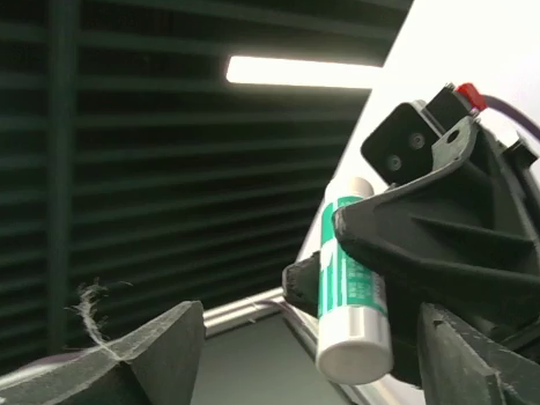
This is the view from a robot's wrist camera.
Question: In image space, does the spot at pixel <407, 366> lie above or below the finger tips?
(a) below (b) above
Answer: (a) below

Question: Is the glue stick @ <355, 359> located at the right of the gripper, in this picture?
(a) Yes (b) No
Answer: (a) Yes

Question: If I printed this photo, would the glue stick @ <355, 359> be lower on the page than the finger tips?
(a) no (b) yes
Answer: (b) yes

